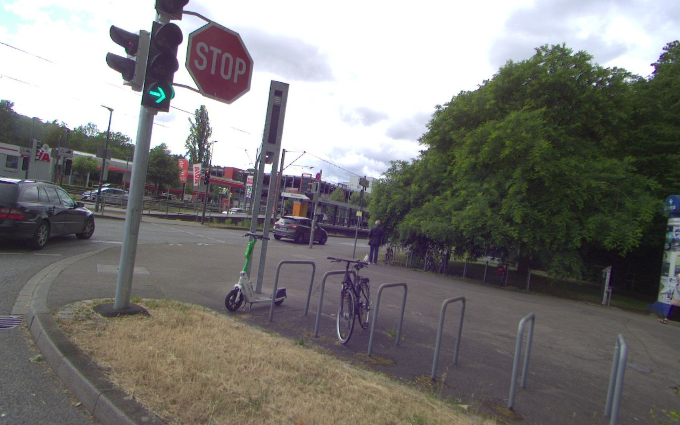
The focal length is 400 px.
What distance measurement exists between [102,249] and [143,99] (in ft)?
26.0

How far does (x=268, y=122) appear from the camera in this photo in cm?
739

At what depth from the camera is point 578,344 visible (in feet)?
25.9

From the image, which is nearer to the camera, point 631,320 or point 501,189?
point 631,320

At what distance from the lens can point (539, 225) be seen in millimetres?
15956

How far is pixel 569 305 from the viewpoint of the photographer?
521 inches

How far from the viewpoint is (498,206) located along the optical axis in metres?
16.0

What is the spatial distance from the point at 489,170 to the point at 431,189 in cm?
279

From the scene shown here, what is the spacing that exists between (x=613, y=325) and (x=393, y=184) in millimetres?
11056

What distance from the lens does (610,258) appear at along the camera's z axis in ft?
83.0

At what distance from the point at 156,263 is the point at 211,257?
231 cm

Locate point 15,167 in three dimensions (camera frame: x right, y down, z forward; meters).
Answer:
(-38.49, -5.08, 46.23)

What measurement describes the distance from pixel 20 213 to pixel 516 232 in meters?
14.7

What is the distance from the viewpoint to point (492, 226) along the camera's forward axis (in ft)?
47.6

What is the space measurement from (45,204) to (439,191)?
1583 cm

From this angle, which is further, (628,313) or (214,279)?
(628,313)

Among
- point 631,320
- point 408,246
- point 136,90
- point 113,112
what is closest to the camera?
point 136,90

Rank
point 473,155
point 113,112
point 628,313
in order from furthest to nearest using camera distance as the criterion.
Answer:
point 113,112
point 473,155
point 628,313

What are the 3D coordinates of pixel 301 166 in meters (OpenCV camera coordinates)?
(-3.57, -4.05, 36.87)

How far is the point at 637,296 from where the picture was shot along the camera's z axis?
853 inches

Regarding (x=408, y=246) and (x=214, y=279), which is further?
(x=408, y=246)

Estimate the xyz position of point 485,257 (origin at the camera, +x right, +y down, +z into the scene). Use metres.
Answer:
(9.21, 2.78, 25.95)

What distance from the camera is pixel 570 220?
1557 centimetres
